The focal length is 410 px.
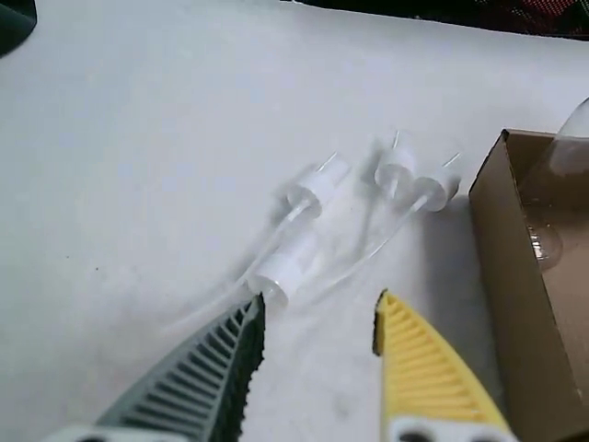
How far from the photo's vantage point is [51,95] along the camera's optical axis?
29.5cm

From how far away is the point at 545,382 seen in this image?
0.527ft

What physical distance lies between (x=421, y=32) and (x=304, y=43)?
0.395 feet

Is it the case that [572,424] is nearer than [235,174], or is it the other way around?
[572,424]

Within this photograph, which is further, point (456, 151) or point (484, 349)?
point (456, 151)

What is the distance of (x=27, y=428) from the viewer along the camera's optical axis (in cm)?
16.6

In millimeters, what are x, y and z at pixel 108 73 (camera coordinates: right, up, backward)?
(-143, 113, -317)

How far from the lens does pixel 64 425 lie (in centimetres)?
16.8

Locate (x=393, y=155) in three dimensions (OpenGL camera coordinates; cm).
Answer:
(6.1, 4.2, -25.8)

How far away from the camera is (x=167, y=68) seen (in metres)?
0.329

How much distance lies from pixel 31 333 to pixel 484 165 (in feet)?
0.827

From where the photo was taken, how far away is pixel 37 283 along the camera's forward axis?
206 millimetres

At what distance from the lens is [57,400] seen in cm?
17.4

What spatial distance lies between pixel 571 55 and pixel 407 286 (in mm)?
328

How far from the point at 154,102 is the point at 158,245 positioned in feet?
0.417

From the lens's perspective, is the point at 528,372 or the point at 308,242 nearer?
the point at 528,372

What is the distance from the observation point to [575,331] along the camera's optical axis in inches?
8.37

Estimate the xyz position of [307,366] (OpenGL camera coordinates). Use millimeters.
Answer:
(6, -66, -192)

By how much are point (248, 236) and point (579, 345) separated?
7.06 inches

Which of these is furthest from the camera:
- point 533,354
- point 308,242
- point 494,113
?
point 494,113

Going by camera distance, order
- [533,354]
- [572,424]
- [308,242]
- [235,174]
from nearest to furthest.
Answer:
[572,424] < [533,354] < [308,242] < [235,174]

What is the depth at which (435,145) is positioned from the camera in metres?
0.299
